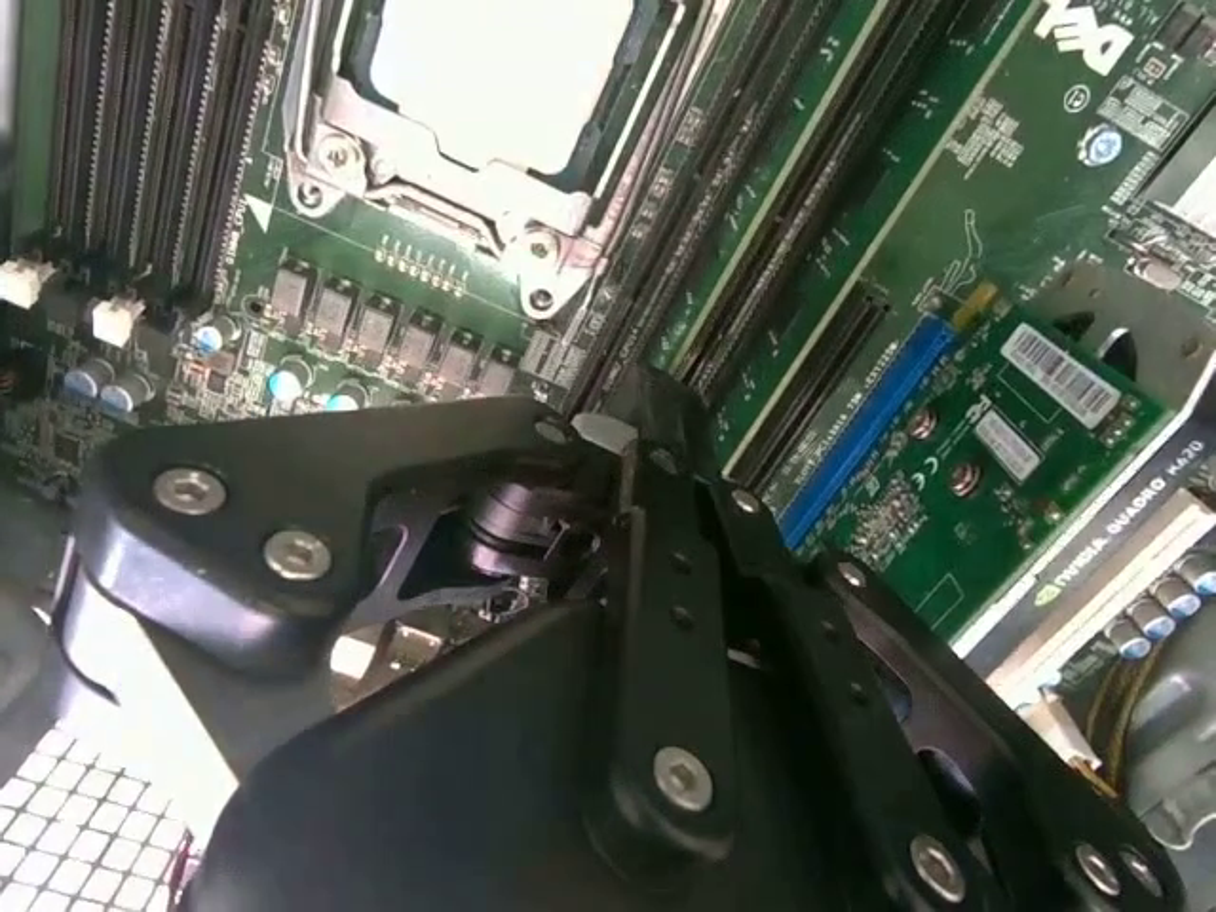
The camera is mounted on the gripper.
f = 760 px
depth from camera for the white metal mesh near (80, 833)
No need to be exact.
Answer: Roughly 15 centimeters
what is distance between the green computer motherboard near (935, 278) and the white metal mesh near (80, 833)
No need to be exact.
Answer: Roughly 22 centimeters
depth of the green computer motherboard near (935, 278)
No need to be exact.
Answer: Roughly 17 centimeters
